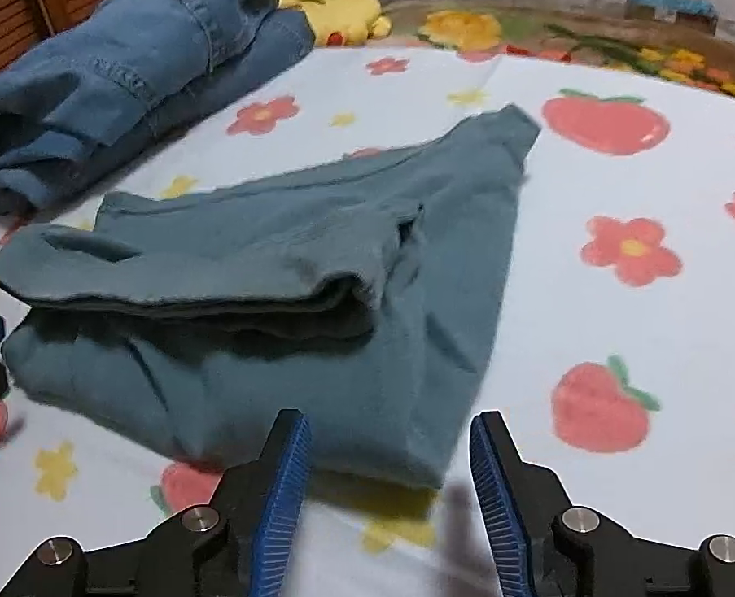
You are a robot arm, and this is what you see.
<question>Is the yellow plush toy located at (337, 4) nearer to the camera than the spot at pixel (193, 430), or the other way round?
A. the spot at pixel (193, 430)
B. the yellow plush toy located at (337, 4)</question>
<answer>A</answer>
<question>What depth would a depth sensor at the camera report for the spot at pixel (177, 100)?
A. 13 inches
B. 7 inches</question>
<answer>A</answer>
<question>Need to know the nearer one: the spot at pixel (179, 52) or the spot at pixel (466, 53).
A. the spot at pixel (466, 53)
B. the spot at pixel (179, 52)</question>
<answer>B</answer>
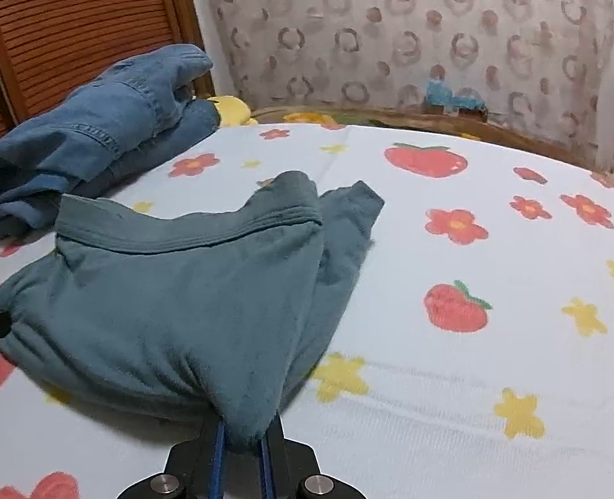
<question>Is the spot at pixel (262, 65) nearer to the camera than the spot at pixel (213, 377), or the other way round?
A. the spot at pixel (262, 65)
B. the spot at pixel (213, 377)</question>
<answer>B</answer>
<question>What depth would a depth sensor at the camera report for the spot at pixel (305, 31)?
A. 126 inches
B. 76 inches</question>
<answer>B</answer>
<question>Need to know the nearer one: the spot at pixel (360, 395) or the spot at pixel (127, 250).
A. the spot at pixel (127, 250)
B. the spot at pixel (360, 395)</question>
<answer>B</answer>
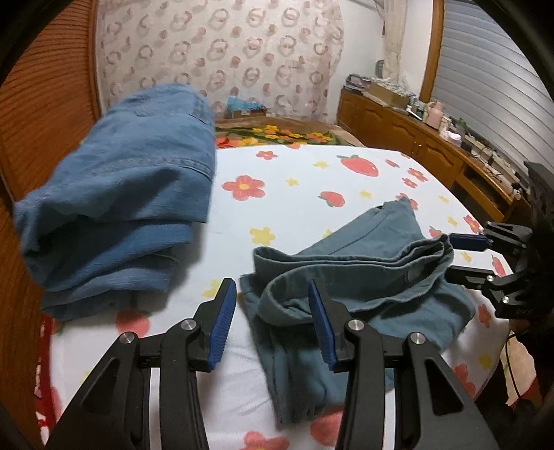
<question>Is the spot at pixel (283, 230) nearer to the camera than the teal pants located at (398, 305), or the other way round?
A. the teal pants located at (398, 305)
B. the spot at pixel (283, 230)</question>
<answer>A</answer>
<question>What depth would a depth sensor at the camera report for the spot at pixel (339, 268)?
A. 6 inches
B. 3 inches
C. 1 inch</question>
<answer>A</answer>
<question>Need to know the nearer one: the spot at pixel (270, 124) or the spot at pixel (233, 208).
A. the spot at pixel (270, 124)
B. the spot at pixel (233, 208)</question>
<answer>B</answer>
